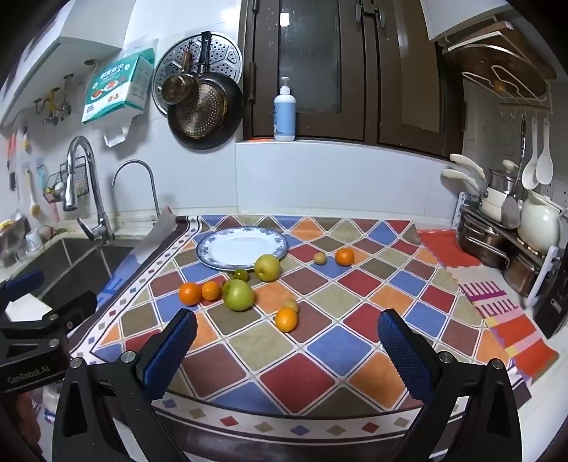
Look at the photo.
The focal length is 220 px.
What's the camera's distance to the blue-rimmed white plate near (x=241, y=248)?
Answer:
52.4 cm
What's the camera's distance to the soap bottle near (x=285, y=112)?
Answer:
50.2 cm
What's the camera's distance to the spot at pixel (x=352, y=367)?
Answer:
24.4 cm
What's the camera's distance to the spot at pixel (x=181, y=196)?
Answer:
61.5 cm
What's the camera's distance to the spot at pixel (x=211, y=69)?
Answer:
43.0 cm
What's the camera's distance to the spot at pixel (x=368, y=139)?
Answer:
57.9 cm
